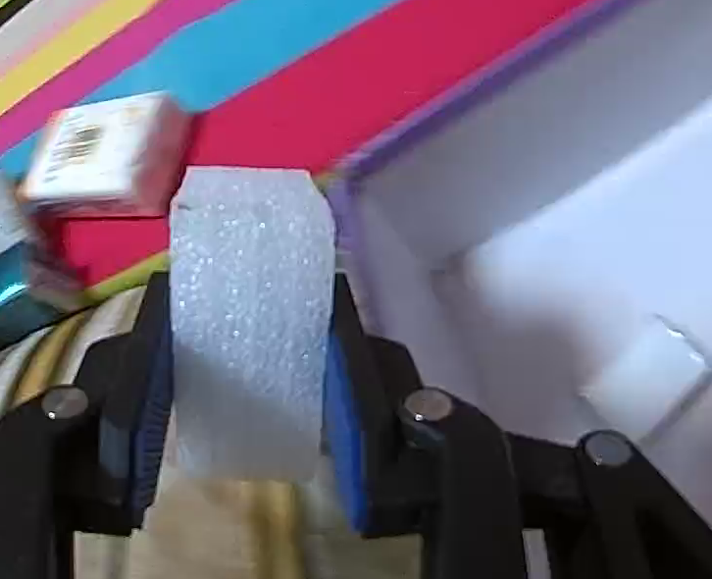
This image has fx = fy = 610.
The depth offset of pixel [544, 292] relative to pixel [402, 473] is 0.195 meters.
The depth offset of pixel [635, 149] relative to pixel [212, 216] is 0.162 meters.
The depth offset of pixel [344, 35] relative to pixel [381, 449] is 0.153 meters.
